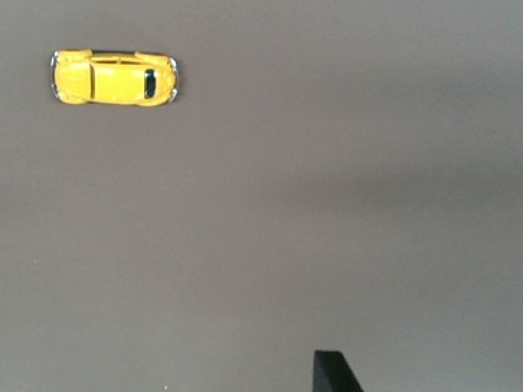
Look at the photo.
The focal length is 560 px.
Q1. Any idea how wide the car is (mm)? Leave out the unit.
A1. 45

Q2. Depth reading at the car (mm)? Leave out the unit.
A2. 475

Q3. What is the longest dimension of the car (mm)? Leave out the unit.
A3. 113

